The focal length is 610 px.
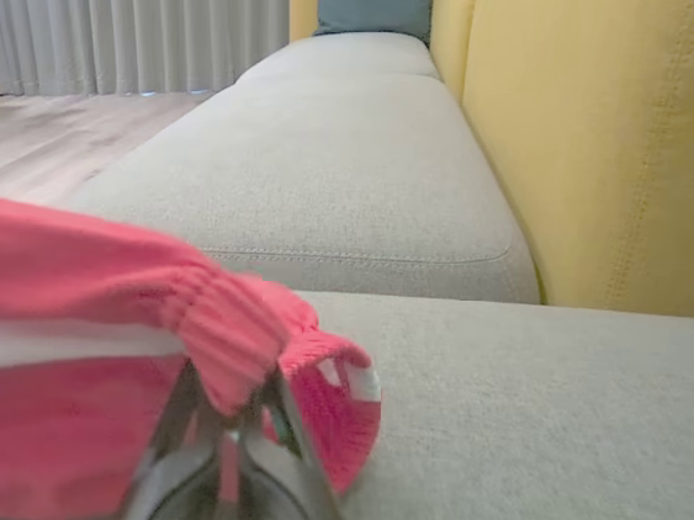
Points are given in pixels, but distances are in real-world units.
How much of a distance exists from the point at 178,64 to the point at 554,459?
12.432ft

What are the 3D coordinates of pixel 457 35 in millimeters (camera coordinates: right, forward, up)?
(261, 1634, 550)

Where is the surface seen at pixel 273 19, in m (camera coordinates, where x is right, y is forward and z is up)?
(-0.430, 3.569, 1.364)

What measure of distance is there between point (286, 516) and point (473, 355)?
0.290 m

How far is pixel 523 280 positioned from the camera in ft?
2.049

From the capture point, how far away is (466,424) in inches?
11.26

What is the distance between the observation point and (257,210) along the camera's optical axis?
25.25 inches

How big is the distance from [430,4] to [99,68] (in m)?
2.139

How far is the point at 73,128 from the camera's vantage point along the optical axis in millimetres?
2792

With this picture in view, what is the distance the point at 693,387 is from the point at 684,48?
26.0 cm

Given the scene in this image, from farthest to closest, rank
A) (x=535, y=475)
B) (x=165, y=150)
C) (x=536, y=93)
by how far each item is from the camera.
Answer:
(x=165, y=150), (x=536, y=93), (x=535, y=475)

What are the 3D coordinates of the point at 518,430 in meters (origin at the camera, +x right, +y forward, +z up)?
(0.076, 0.286, -0.077)

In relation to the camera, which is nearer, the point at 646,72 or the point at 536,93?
the point at 646,72

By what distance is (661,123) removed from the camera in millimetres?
500

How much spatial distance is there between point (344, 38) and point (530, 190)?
183.4 cm

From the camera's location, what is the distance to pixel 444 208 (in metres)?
0.668

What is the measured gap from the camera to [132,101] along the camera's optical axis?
11.260ft

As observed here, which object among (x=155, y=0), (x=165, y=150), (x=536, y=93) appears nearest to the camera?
(x=536, y=93)

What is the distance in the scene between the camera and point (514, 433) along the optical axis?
284mm

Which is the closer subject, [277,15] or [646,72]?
[646,72]

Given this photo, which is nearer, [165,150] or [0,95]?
[165,150]

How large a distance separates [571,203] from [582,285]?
0.250ft

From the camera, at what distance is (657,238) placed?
525 mm
